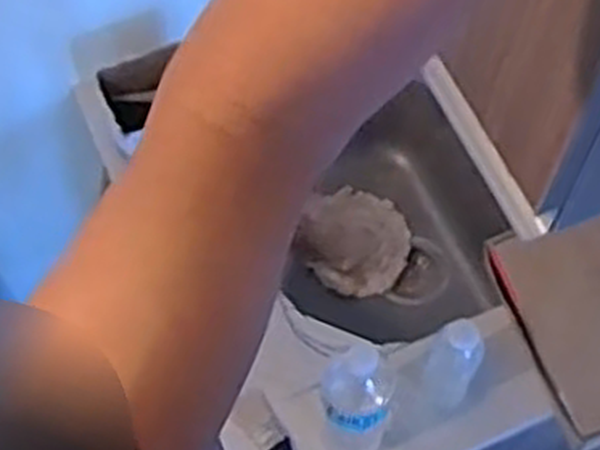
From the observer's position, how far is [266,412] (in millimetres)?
1197

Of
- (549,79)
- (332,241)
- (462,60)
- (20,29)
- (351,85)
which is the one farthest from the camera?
(332,241)

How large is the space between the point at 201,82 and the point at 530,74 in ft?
0.929

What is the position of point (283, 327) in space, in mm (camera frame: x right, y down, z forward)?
(-20, 128, 1272)

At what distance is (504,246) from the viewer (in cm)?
123.6

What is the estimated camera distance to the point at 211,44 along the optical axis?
1.116ft

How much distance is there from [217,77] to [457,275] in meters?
1.251

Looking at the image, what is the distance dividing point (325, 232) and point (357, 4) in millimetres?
1228

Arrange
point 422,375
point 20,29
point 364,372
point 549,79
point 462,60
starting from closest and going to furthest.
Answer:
point 549,79 < point 462,60 < point 364,372 < point 422,375 < point 20,29

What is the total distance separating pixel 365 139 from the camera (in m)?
1.579

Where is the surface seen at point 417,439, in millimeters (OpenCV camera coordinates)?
(142, 260, 1217)

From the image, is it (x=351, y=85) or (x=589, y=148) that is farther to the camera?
(x=589, y=148)

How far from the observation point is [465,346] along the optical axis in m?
1.085

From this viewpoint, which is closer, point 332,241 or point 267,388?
point 267,388

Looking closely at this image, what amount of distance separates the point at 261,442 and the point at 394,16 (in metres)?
0.923

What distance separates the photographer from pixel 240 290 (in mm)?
333

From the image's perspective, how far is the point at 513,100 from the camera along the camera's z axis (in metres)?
0.602

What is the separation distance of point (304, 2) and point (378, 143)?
127.1 cm

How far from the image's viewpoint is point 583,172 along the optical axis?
59.6cm

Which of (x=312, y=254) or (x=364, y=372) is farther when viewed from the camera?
(x=312, y=254)

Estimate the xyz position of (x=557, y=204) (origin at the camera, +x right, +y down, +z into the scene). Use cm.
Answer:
(16.0, -1.3, 62.4)

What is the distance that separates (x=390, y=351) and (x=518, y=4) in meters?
0.752

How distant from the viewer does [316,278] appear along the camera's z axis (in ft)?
4.951
